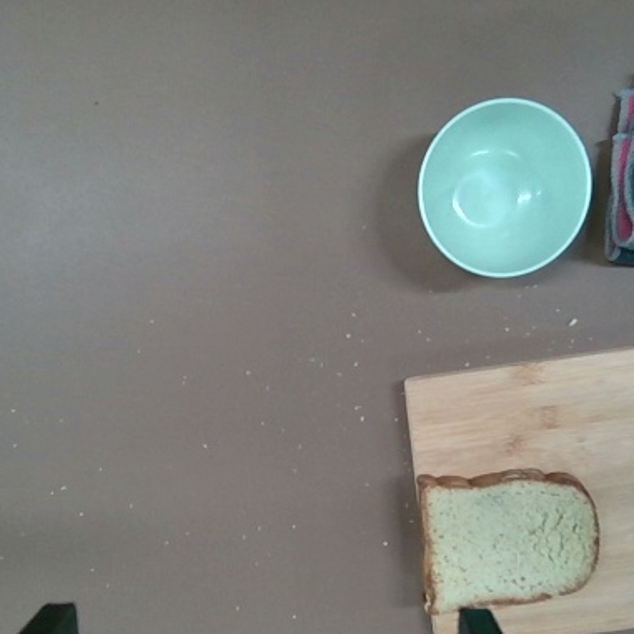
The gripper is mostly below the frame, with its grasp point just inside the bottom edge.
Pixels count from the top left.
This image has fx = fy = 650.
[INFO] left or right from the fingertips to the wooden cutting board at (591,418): right
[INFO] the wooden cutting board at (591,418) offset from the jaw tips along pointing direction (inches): 14
